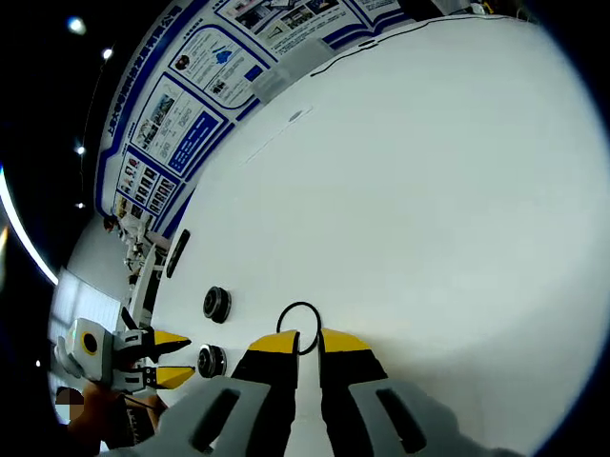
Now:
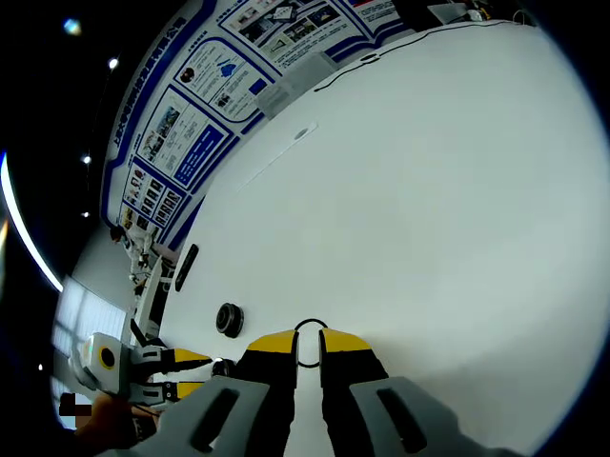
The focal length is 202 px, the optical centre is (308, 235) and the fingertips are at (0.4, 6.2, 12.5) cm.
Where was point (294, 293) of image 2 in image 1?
[284, 276]
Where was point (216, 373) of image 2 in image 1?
[203, 362]
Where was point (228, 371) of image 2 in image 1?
[214, 358]
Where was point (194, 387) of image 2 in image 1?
[176, 373]
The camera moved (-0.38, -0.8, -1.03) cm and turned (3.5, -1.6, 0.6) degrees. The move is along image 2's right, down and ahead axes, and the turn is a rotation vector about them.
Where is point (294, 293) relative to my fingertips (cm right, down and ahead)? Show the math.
Match in image 1: (284, 276)
Lens distortion: small
With the camera's turn undone = (284, 276) rotated by (-3.5, 1.6, -0.6) degrees = (290, 289)
Parallax in x = 290 − 294 = -4 px, too small to triangulate
Depth by eye ≈ 19.2 cm
Right of the camera ≈ -1.4 cm
Down from the camera ≈ 5.7 cm
From the fingertips = (right, down, depth) − fingertips = (-1.4, 5.7, 19.2) − (0.4, 6.2, 12.5) = (-1.8, -0.5, 6.7) cm
Is that point where the fingertips would close? no
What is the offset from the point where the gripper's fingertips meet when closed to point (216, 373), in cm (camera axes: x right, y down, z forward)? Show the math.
Match in image 1: (203, 362)
Lens distortion: too large to triangulate
Depth by eye ≈ 17.4 cm
Right of the camera ≈ -10.6 cm
Down from the camera ≈ 15.9 cm
From the fingertips = (right, down, depth) − fingertips = (-10.6, 15.9, 17.4) − (0.4, 6.2, 12.5) = (-11.0, 9.7, 4.9) cm
Is that point where the fingertips would close? no
